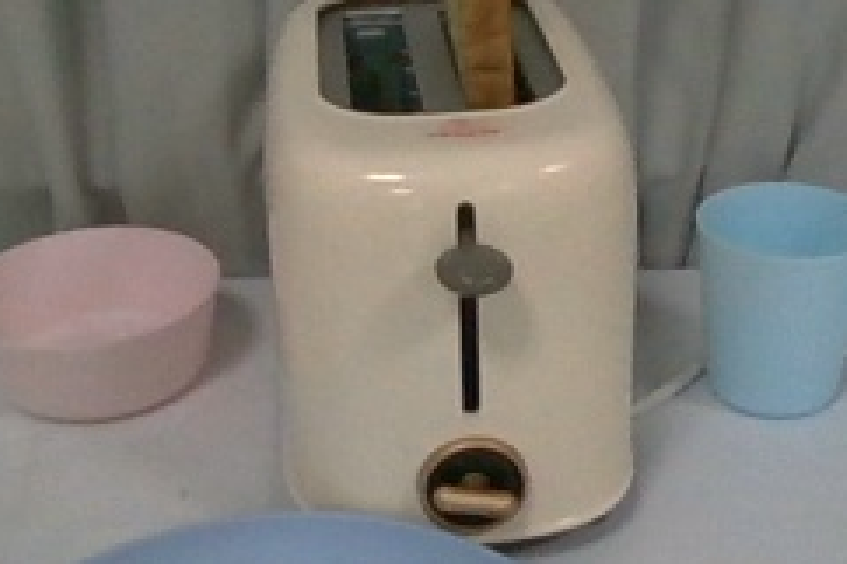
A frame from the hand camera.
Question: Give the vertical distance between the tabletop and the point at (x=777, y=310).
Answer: 5.5 cm

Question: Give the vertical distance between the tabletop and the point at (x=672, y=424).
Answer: 0.0 cm

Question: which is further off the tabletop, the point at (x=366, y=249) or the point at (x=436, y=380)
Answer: The point at (x=366, y=249)

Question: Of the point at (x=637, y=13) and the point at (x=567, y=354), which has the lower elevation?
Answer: The point at (x=567, y=354)

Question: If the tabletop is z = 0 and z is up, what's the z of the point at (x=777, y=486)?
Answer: 0.0 cm

